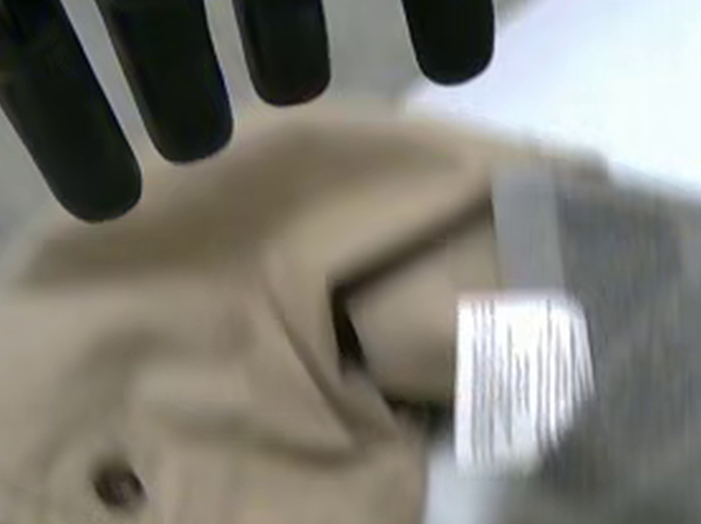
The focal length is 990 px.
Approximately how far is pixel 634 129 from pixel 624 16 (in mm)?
173

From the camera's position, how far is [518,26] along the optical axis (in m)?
0.73

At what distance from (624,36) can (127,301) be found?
36.0cm

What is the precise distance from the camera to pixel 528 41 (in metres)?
0.68

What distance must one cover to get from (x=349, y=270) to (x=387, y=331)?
0.02m

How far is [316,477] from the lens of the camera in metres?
0.33

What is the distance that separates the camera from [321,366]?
327 mm

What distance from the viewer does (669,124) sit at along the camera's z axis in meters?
0.45

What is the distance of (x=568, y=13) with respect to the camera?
683 mm

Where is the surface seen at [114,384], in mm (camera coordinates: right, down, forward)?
(-75, 40, 326)

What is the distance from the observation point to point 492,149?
306 millimetres

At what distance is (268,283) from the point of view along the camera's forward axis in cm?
35.3

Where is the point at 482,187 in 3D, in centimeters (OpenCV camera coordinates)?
(4.0, -2.2, 30.0)

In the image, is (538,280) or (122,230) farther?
(122,230)

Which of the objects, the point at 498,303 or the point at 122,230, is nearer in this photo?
the point at 498,303

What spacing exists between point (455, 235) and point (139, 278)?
116 millimetres

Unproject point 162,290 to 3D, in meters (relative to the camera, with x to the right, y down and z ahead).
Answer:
(-0.064, 0.011, 0.351)

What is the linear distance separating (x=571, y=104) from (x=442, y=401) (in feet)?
0.84

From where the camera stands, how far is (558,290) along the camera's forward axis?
0.28 meters

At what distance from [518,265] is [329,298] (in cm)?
6.3
